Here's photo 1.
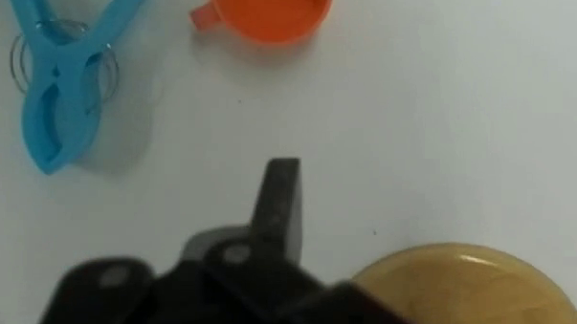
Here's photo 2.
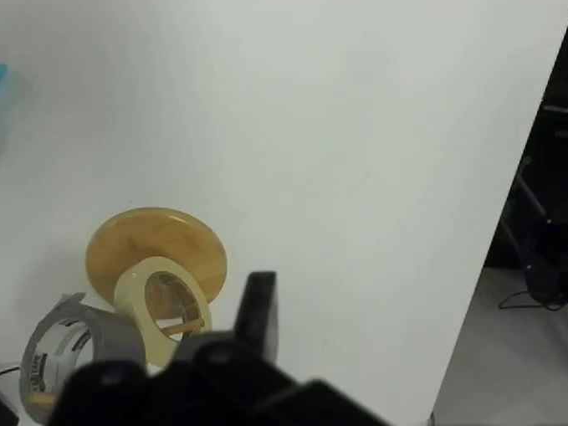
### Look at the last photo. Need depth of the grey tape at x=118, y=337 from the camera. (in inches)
20.9 in.

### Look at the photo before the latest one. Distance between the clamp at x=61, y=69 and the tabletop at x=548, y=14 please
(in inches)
10.0 in.

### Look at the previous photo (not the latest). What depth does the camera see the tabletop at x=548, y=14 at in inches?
13.5 in.

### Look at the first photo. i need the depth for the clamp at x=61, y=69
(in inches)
14.7 in.

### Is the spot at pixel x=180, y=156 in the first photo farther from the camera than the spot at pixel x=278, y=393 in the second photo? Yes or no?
Yes.

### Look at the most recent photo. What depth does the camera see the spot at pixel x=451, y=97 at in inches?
25.2 in.

